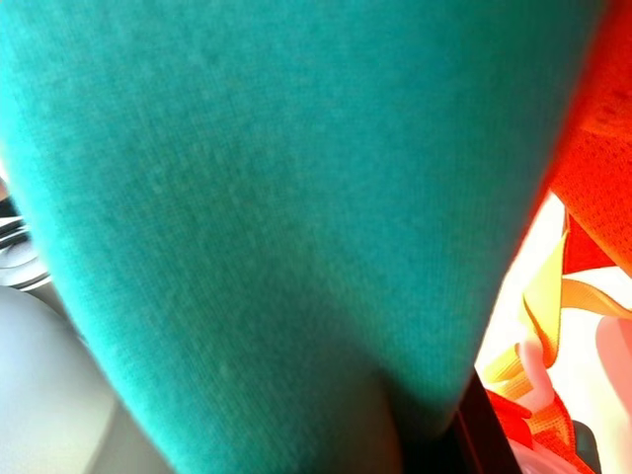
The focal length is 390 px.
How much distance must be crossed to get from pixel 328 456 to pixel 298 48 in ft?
0.18

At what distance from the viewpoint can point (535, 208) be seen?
6.0cm

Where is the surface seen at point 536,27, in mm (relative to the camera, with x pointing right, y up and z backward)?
(29, 27, -49)

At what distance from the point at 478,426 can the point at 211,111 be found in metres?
0.06

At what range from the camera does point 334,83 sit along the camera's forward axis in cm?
4.9

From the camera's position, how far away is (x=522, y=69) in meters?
0.05

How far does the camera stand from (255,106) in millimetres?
50

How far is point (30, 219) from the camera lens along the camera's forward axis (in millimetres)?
49

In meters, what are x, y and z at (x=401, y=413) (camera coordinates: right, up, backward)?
(0.014, -0.028, -0.061)

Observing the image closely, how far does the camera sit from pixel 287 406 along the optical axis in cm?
5.3

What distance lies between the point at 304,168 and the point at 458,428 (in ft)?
0.16

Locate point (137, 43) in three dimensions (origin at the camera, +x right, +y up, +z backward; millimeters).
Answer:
(-20, 23, -45)

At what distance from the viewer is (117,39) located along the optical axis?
0.148 ft

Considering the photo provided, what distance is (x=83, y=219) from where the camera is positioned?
0.160 ft

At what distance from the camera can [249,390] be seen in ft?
0.17

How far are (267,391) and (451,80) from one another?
4.7 centimetres

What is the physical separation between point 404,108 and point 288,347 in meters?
0.04

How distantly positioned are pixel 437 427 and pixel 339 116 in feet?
0.17
